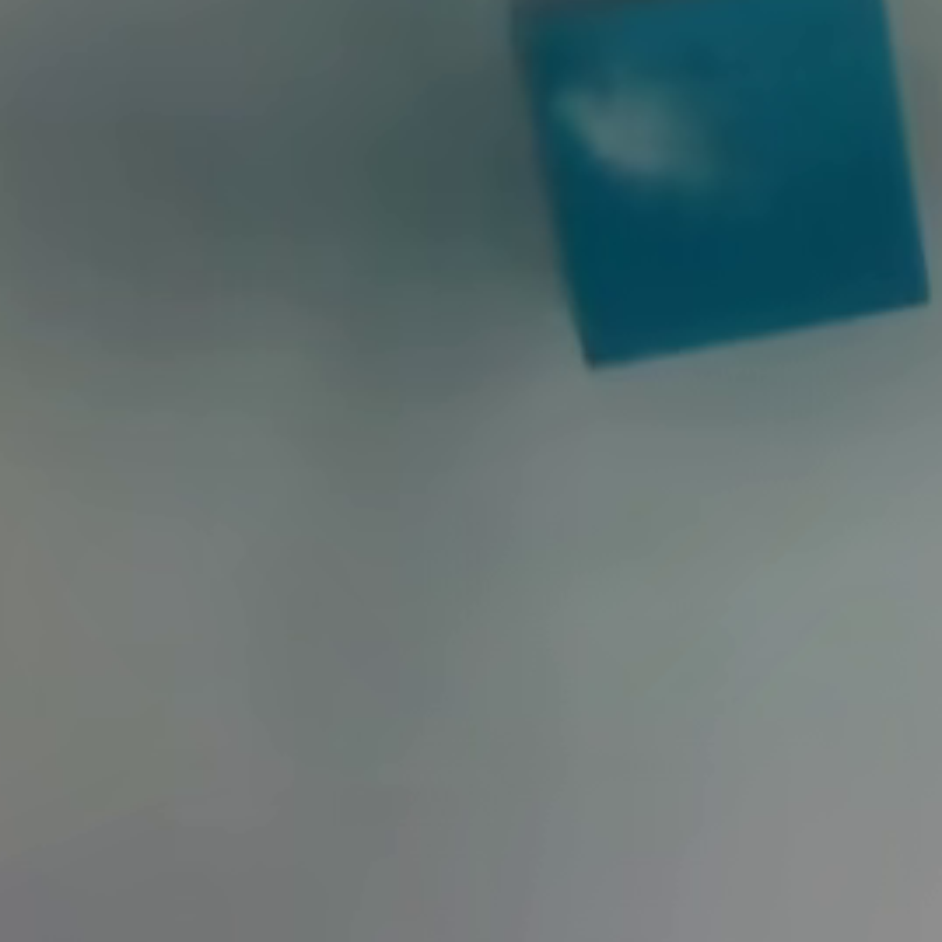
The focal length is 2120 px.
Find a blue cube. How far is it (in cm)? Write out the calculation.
Pixel: (730, 162)
Edge pixels: (548, 187), (903, 126)
Span in the image = √((903 - 548)² + (187 - 126)²) = 360 px
Physical span ≈ 4.1 cm
Distance from the camera = focal length × physical span / span in the image = 2120 × 4.1 / 360 = 24.1 cm
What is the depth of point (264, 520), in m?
0.26
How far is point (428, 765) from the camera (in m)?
0.27
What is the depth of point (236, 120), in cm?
25.7
